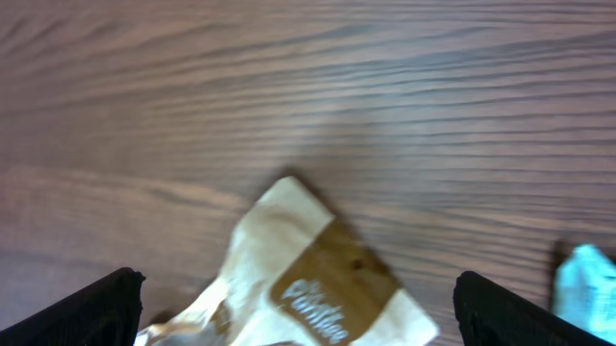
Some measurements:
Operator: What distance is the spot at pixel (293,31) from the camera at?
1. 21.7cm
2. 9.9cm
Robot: 1.
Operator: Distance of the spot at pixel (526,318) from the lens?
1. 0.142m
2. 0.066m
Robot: 2.
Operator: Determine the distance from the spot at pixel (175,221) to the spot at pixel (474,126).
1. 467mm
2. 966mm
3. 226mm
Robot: 3.
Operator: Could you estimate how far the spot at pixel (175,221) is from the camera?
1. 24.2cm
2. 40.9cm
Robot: 1.
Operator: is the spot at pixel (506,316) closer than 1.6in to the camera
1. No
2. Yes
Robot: 1.
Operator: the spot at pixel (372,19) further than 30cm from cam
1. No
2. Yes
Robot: 1.
